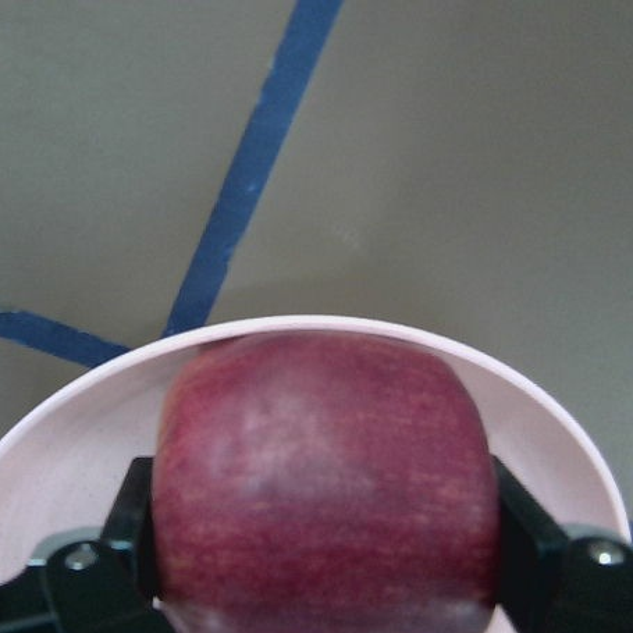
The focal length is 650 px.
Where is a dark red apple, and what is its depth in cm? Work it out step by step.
Location: (326, 490)
Edges: (153, 500), (497, 500)
Size in pixels = 497 − 153 = 344 px
Actual size ≈ 6.4 cm
Depth = focal length × actual size ÷ size in pixels = 650 × 6.4 ÷ 344 = 12.1 cm
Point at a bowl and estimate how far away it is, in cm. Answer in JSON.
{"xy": [50, 479], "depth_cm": 17.5}
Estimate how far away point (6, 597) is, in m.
0.097
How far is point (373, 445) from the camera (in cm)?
11.5
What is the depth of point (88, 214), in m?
0.163
